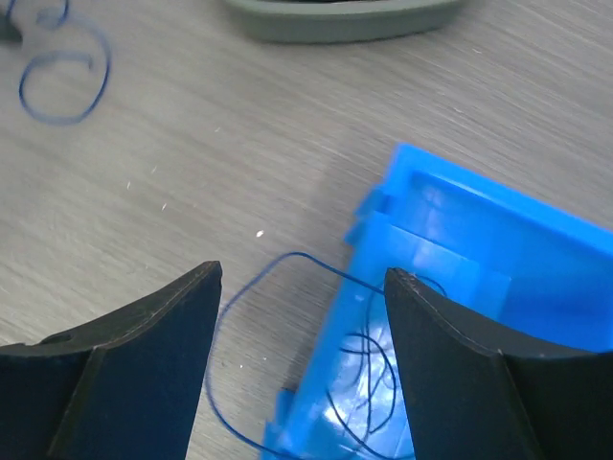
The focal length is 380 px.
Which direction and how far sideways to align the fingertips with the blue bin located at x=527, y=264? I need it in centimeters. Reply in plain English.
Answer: Measured left/right from the fingertips, the blue bin located at x=527, y=264 sits 15.4 cm right.
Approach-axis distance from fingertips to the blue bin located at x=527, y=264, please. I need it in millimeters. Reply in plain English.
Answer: The approach-axis offset between the TCP and the blue bin located at x=527, y=264 is 65 mm.
